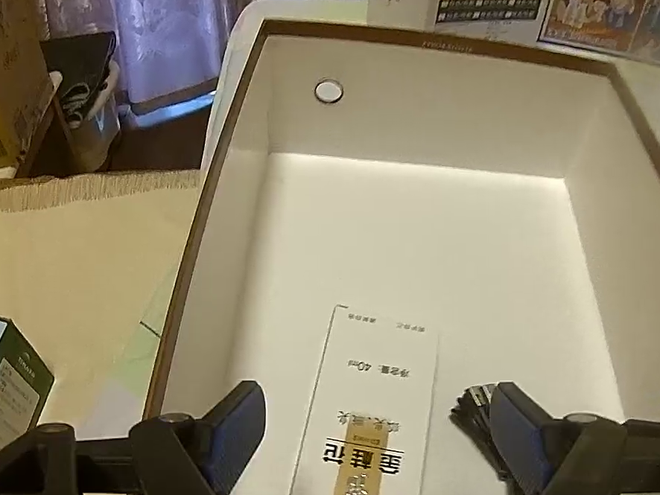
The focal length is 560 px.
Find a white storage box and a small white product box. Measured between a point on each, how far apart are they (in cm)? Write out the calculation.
White storage box: at (486, 193), depth ≈ 42.1 cm
Small white product box: at (357, 478), depth ≈ 24.1 cm
Offset in the image plane ≈ 17.7 cm
Depth offset = 42.1 - 24.1 = 18.0 cm
Straight-line distance = sqrt(offset in the image plane^2 + depth offset^2) = sqrt(17.7^2 + 18.0^2) = 25.2 cm
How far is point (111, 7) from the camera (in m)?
1.34
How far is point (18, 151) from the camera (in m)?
0.85
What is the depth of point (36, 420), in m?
0.53
